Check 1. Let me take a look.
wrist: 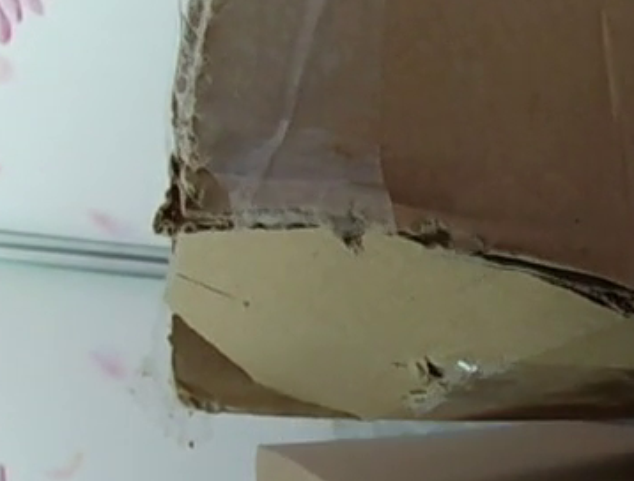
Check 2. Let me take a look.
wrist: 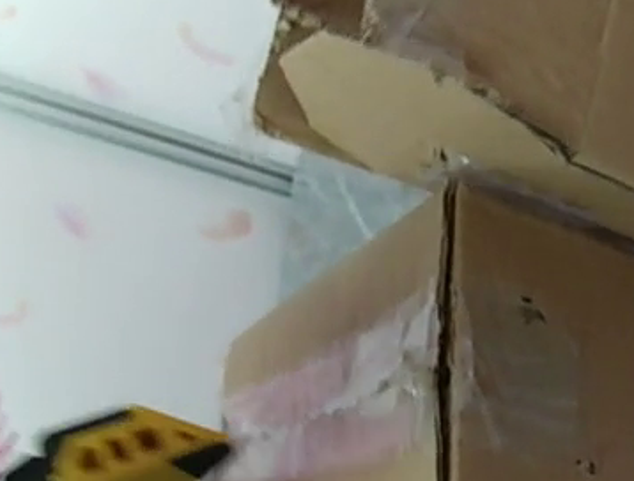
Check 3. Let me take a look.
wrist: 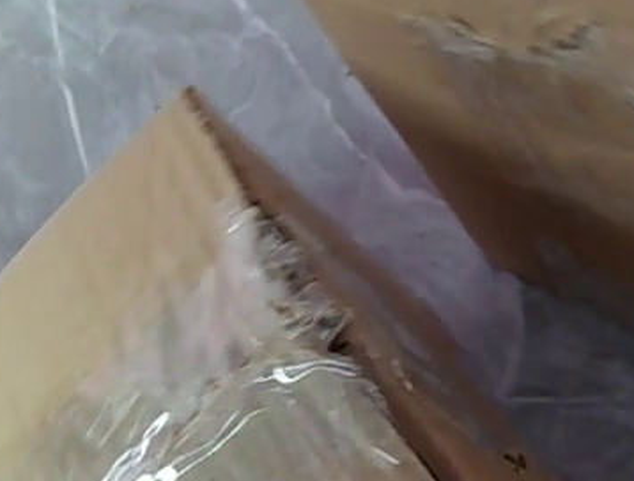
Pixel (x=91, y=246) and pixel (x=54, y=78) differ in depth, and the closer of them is pixel (x=91, y=246).
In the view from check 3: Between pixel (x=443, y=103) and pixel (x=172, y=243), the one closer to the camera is pixel (x=172, y=243).
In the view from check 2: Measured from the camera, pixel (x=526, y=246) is 24.5 cm away.
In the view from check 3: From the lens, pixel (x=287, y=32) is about 38.6 cm away.
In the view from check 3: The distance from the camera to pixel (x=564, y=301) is 26.7 cm.
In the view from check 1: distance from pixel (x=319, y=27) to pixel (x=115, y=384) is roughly 81.1 cm
